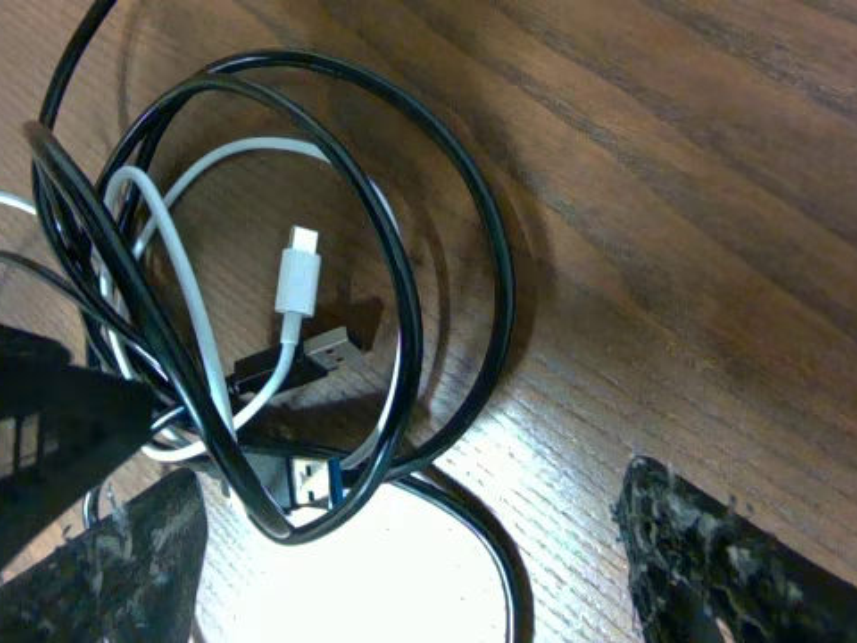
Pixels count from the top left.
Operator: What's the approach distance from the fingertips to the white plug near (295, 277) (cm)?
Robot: approx. 6.8 cm
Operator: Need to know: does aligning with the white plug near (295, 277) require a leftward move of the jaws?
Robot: yes
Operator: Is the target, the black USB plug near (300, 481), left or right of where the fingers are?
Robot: left
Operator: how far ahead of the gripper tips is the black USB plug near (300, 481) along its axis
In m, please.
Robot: approx. 0.049 m
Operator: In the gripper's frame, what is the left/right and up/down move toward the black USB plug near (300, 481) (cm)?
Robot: 2.6 cm to the left; 3.1 cm down
